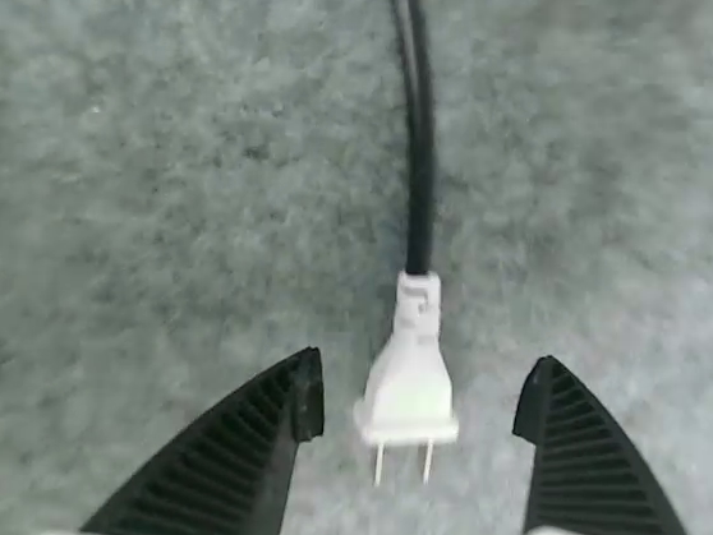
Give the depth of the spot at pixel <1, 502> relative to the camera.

138 mm

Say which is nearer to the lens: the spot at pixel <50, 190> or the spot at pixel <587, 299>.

The spot at pixel <50, 190>

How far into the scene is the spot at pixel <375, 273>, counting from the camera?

140 mm

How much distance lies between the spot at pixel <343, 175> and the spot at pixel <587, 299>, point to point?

80 mm

